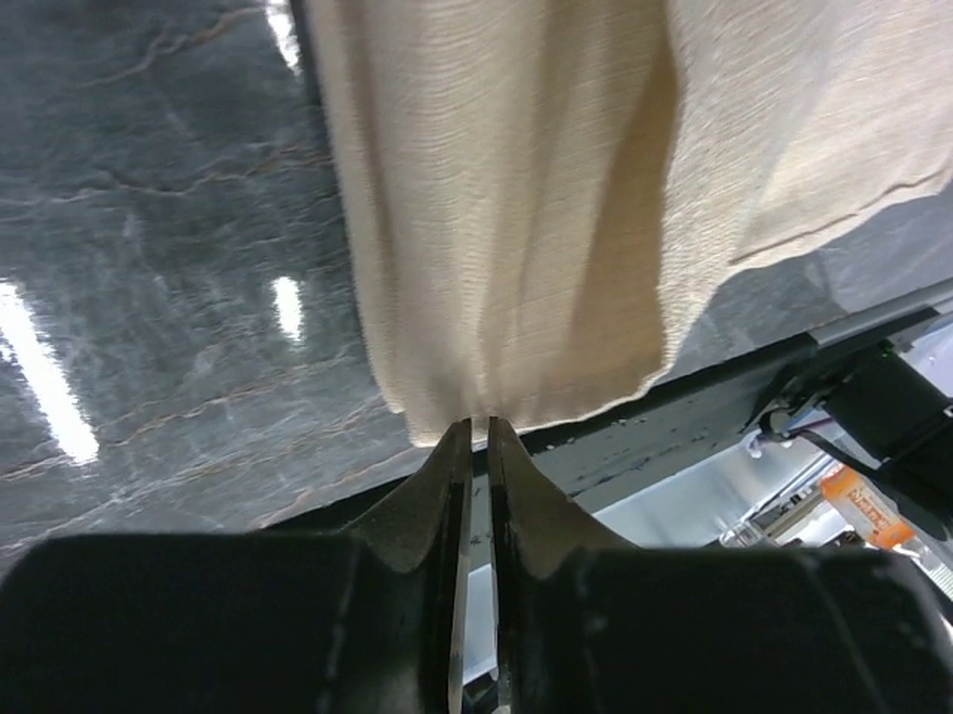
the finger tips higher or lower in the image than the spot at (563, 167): Lower.
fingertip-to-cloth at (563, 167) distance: 0.067 metres.
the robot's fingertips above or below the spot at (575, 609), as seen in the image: Above.
